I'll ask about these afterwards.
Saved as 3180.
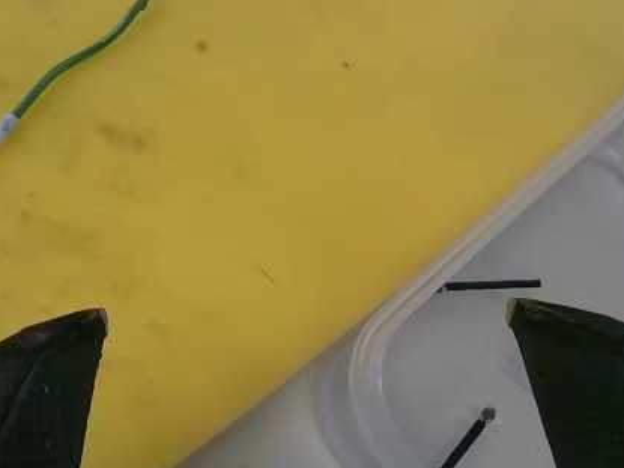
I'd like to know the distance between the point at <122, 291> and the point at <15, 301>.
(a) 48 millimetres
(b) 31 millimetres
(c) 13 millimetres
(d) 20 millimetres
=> b
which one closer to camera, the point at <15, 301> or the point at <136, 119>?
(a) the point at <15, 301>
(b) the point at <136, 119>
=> a
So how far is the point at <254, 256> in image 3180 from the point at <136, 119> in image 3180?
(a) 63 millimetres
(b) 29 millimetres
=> a
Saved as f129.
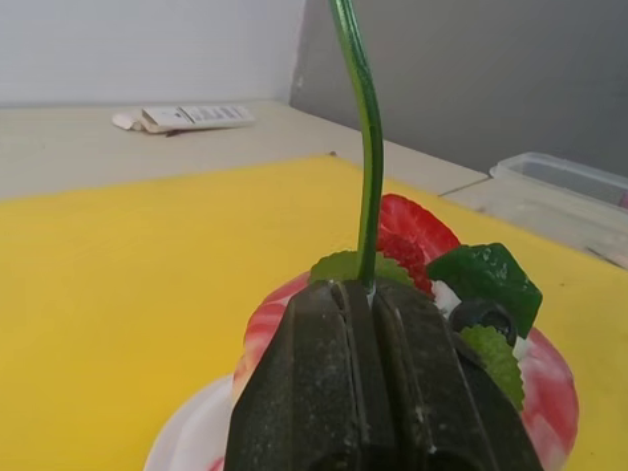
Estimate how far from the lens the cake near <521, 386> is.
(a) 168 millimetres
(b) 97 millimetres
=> b
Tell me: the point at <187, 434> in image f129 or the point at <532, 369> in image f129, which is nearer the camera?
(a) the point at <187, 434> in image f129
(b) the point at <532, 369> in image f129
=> b
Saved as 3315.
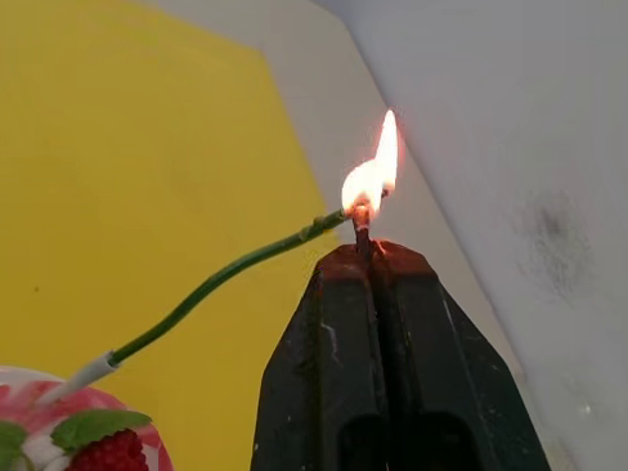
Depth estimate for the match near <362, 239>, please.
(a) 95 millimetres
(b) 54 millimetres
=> a
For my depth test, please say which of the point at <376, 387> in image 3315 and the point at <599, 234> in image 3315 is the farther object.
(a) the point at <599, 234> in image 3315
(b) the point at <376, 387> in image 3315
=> a
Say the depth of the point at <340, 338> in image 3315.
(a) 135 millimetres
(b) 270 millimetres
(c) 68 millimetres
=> c
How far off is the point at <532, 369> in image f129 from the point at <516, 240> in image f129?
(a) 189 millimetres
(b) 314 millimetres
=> b
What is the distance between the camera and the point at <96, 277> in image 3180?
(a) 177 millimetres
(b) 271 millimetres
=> a
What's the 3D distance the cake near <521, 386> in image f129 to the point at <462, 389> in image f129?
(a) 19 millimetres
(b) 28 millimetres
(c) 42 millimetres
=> c
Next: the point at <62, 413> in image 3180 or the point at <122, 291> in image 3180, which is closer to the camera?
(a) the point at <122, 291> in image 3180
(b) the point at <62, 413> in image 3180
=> b
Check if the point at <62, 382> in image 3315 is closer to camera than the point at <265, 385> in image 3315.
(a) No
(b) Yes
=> a
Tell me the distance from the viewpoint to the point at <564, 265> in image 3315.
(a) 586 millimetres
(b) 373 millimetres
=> a
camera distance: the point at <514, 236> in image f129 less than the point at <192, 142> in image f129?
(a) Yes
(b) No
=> a
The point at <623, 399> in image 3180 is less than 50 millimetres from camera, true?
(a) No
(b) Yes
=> a
